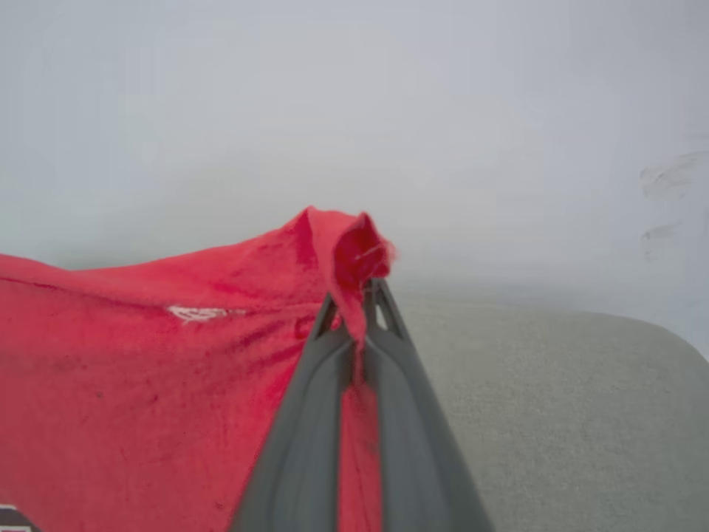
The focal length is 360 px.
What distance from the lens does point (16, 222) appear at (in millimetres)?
729

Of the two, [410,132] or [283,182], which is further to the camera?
[283,182]

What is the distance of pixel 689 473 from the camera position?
0.963ft

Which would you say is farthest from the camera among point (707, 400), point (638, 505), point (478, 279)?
point (478, 279)

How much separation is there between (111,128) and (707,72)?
796 millimetres

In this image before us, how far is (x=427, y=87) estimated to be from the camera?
1.489 feet

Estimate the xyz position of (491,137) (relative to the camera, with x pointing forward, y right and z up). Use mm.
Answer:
(480, 182, 172)

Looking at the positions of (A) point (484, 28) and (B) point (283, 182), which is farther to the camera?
(B) point (283, 182)

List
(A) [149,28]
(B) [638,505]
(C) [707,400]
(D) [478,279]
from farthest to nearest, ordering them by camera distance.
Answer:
(D) [478,279], (A) [149,28], (C) [707,400], (B) [638,505]

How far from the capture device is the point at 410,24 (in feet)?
1.355

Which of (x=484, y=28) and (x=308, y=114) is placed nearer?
(x=484, y=28)

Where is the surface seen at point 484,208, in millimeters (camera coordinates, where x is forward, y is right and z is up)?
(546, 195, 86)

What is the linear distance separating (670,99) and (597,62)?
10.2 centimetres

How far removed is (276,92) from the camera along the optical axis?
0.482 meters

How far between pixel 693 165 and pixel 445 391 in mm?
447

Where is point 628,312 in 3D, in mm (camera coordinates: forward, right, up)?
(624, 478, -82)

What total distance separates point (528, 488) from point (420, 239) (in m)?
0.382

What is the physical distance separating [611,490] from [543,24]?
464 mm

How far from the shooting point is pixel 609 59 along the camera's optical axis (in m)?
0.405

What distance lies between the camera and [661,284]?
0.580 meters

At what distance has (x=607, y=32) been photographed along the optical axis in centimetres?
39.0

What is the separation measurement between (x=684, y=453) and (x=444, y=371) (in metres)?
0.216

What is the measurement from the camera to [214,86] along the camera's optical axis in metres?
0.487
